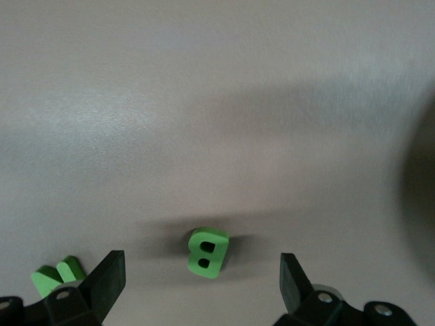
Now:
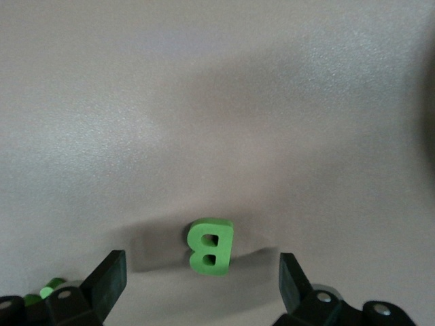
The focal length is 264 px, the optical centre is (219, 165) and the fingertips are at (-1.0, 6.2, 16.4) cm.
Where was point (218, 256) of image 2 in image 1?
[212, 261]
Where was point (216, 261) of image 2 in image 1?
[209, 265]
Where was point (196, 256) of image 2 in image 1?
[193, 258]
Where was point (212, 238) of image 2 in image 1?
[209, 246]
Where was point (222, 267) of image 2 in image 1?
[214, 271]
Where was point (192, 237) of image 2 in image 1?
[192, 242]
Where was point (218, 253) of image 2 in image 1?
[212, 259]
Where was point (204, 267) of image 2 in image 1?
[198, 268]
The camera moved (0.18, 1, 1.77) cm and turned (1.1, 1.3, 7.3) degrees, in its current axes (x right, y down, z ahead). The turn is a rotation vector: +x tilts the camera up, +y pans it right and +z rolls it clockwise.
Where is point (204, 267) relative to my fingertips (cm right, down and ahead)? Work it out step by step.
In image 1: (198, 268)
Lens distortion: small
With the camera's turn undone = (198, 268) rotated by (-1.1, -1.3, -7.3) degrees = (206, 276)
Disparity in y = 276 - 267 = 9 px, too small to triangulate
Depth by eye ≈ 14.9 cm
Right of the camera = (x - centre x) · depth / focal length = (204 - 219) · 14.9 / 264 = -0.8 cm
Down from the camera = (y - centre y) · depth / focal length = (267 - 165) · 14.9 / 264 = 5.8 cm
Offset = (right, down, depth) - fingertips = (-0.8, 5.8, 14.9) - (-1.0, 6.2, 16.4) = (0.2, -0.4, -1.5) cm
Between the fingers? yes
